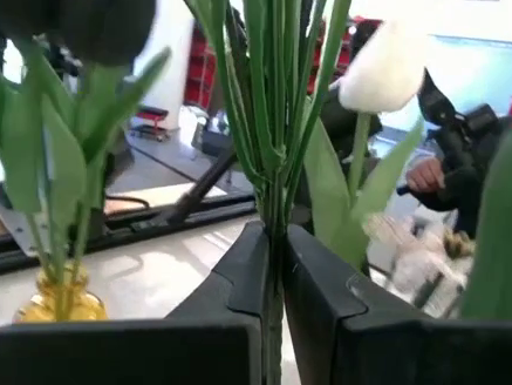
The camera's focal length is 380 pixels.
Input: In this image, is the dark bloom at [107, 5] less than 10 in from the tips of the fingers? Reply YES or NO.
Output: YES
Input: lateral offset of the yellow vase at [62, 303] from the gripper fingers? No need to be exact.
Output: left by 5 in
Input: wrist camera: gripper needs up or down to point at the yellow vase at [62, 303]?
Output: down
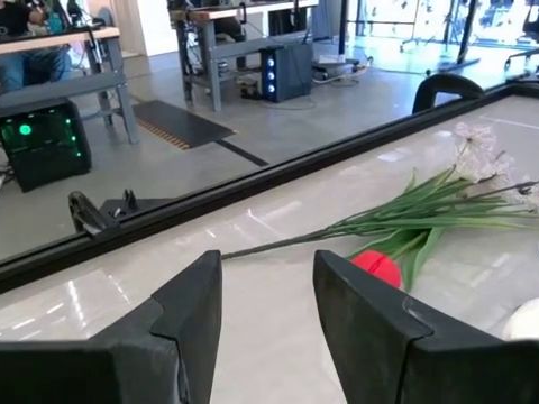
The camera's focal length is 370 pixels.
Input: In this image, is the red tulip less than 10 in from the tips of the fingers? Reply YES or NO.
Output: YES
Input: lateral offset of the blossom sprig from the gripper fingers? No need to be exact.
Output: right by 8 in
